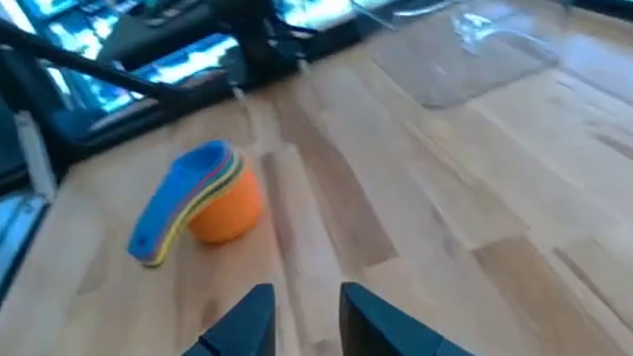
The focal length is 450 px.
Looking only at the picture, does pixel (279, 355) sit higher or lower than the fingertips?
Lower
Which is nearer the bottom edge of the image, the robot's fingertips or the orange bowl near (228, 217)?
The robot's fingertips
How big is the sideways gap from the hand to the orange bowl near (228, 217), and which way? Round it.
Left by 5 centimeters
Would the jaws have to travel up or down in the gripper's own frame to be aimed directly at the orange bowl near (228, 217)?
Down
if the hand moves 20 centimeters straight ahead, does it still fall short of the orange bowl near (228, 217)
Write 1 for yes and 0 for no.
1
